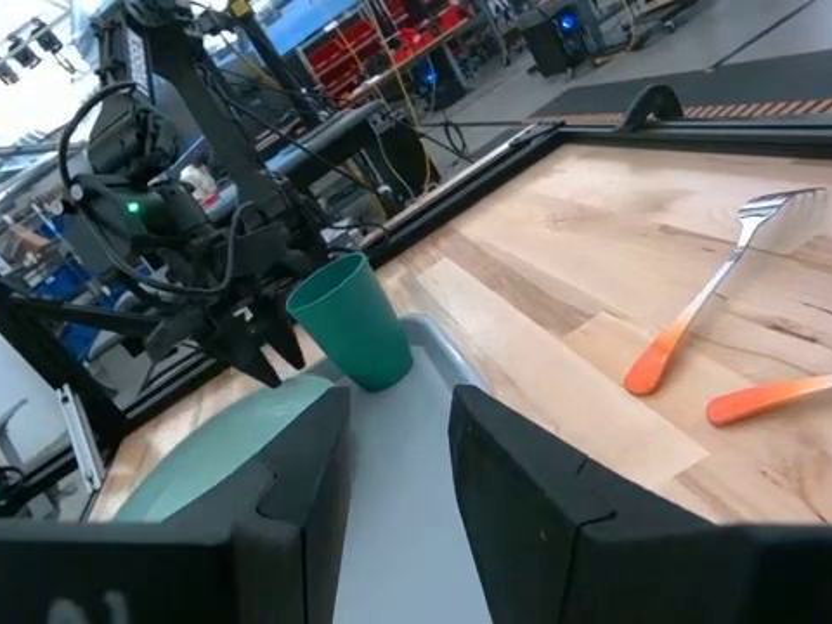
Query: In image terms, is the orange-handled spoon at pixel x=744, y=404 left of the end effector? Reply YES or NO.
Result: NO.
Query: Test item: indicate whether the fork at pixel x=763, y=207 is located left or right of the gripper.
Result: Horizontally, the fork at pixel x=763, y=207 is offset from the gripper to the right.
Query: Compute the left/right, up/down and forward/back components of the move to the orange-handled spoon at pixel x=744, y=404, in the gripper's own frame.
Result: Measured from the fingertips in the gripper frame, the orange-handled spoon at pixel x=744, y=404 lies 18.4 cm right, 8.1 cm down and 14.5 cm forward.
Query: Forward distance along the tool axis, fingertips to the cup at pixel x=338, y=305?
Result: Along the gripper's pointing direction, the cup at pixel x=338, y=305 lies ahead of the fingertips by 32.8 cm.
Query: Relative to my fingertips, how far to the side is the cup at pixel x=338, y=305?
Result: The side-to-side move that centers the gripper on the cup at pixel x=338, y=305 is 1.8 cm left.
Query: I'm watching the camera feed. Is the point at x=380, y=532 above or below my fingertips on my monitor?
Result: The point at x=380, y=532 appears below the fingertips in the picture.
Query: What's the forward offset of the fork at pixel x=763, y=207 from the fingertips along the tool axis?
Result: Measured along the approach axis, the fingertips are short of the fork at pixel x=763, y=207 by 30.5 cm.
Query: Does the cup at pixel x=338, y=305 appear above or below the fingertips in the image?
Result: The cup at pixel x=338, y=305 appears above the fingertips in the image.
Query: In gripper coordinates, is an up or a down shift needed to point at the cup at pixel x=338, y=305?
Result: For pointing at the cup at pixel x=338, y=305, the required vertical shift in the gripper frame is down.
